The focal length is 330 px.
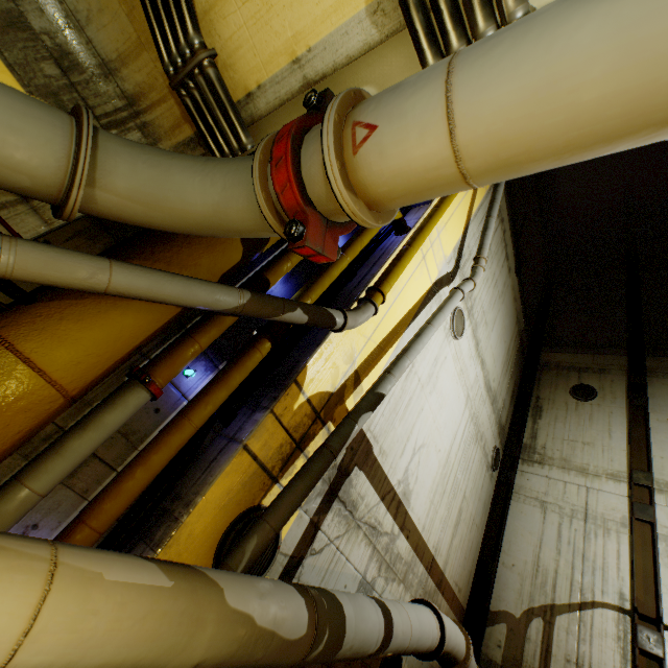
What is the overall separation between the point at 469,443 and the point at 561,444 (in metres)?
4.94

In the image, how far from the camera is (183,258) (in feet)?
8.84

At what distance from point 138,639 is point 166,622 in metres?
0.14

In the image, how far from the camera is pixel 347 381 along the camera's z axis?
4.81 m

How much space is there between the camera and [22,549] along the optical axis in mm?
1387

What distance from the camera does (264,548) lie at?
3.13m

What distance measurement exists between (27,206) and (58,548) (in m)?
2.05

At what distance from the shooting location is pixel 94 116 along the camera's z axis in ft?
7.97

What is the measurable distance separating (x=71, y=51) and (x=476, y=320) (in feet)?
30.5

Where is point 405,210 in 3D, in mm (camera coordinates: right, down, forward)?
(1468, -2540, 6859)

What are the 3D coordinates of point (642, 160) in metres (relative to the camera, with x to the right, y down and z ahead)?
(20.59, -11.60, 22.30)

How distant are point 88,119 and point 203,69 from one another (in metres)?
0.76

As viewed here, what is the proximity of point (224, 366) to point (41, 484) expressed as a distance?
1623mm

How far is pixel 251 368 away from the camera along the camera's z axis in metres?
3.58

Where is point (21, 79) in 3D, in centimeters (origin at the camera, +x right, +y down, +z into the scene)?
(-200, -162, 213)

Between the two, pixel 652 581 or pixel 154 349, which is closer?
pixel 154 349

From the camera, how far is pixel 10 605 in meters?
1.25

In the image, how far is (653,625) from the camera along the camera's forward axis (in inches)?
298

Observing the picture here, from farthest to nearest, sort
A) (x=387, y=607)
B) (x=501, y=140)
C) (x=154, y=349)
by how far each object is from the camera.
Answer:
(x=387, y=607) > (x=154, y=349) > (x=501, y=140)

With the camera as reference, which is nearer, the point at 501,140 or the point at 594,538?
the point at 501,140

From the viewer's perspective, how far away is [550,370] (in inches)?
551

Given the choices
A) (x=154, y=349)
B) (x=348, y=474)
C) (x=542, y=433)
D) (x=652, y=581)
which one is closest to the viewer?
(x=154, y=349)

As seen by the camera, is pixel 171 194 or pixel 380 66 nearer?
pixel 380 66
